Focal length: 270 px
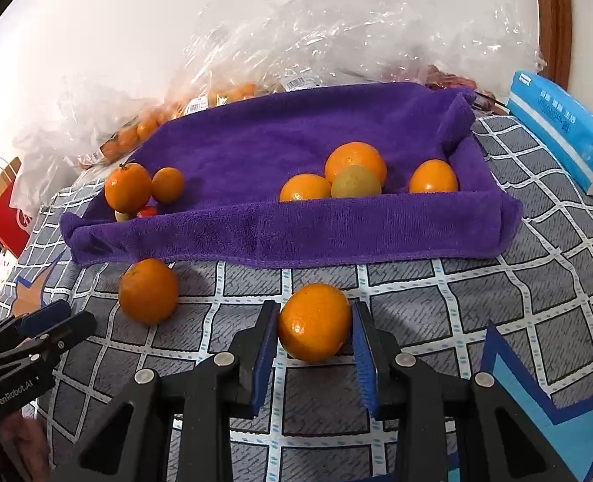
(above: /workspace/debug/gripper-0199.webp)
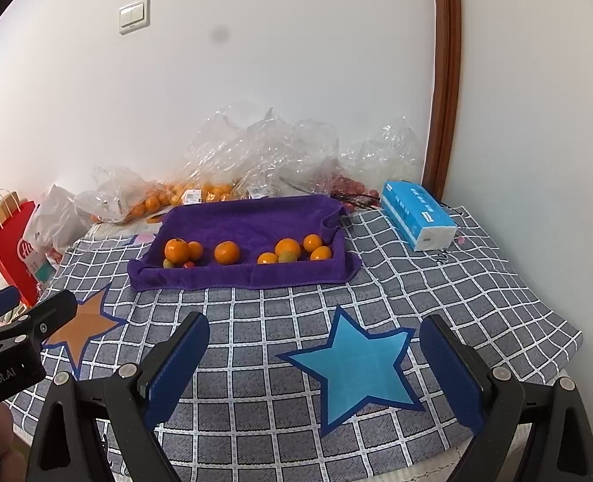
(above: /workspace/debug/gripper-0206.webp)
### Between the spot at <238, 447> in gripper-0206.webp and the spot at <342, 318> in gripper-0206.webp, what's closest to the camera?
the spot at <238, 447> in gripper-0206.webp

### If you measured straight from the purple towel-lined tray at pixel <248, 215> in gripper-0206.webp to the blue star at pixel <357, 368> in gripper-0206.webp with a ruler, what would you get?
0.377 meters

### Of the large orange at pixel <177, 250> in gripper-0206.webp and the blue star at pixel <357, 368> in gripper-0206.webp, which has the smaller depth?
the blue star

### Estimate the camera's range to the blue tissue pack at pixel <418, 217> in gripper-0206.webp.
0.423 meters

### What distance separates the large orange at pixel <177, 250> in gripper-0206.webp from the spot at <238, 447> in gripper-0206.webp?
0.296 meters

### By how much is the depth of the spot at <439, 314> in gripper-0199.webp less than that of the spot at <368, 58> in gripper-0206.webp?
0.424 meters

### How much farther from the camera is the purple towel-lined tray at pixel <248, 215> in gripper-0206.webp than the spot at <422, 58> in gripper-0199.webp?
0.320 meters

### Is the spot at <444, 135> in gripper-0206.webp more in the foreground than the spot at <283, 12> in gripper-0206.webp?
no

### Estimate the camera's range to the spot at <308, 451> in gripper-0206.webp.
0.205 meters

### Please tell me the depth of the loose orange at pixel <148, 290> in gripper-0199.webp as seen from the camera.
0.132 meters

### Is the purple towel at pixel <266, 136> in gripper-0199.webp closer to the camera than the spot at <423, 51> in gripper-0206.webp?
yes

